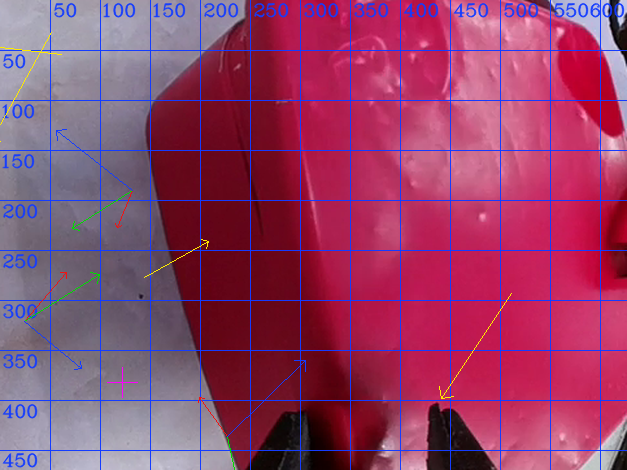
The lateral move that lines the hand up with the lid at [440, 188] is 0.02m right.
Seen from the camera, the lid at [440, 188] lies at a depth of 0.11m.
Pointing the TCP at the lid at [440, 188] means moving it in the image up.
